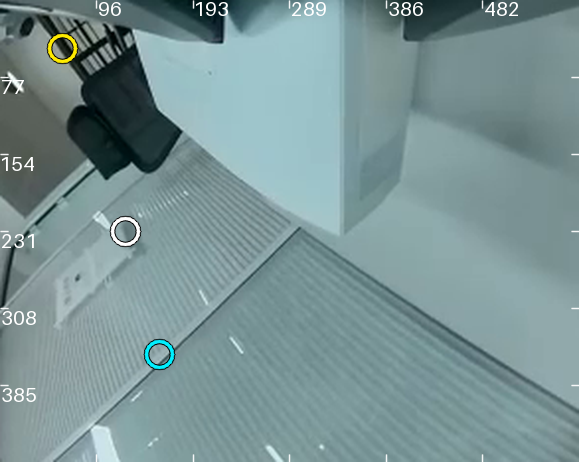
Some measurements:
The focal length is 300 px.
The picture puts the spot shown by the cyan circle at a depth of 86.1 cm.
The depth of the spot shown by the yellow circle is 194.3 cm.
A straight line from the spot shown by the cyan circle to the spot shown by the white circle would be 75.5 cm long.
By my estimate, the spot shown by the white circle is 138.3 cm from the camera.
